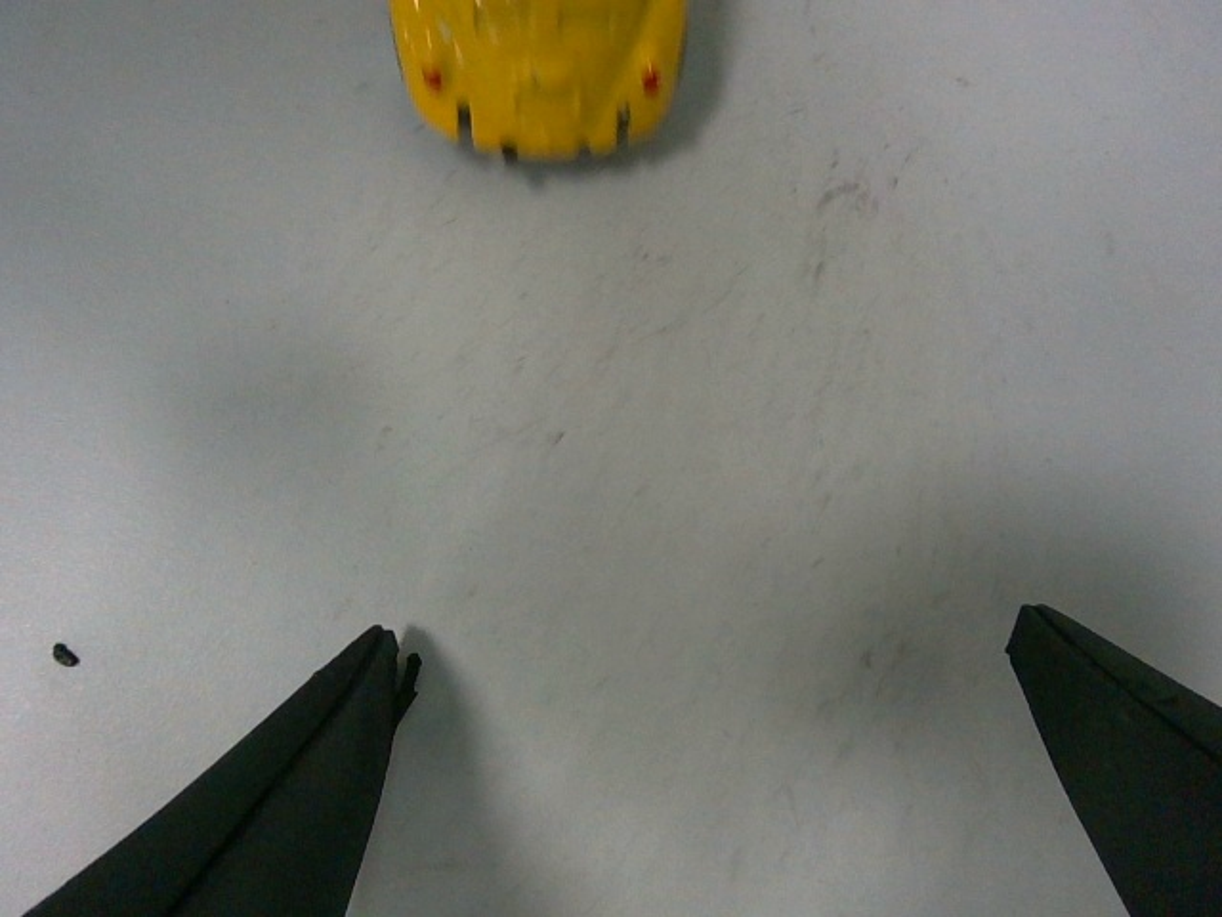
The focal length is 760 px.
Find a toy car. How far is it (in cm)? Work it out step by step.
Position in the image: (539, 79)
Edges: (405, 80), (678, 80)
Apparent size = 678 - 405 = 273 px
Actual size ≈ 4.1 cm
Depth = focal length * actual size / apparent size = 760 * 4.1 / 273 = 11.4 cm
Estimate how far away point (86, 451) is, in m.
0.105
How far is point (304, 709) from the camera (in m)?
0.081
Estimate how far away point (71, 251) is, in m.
0.111
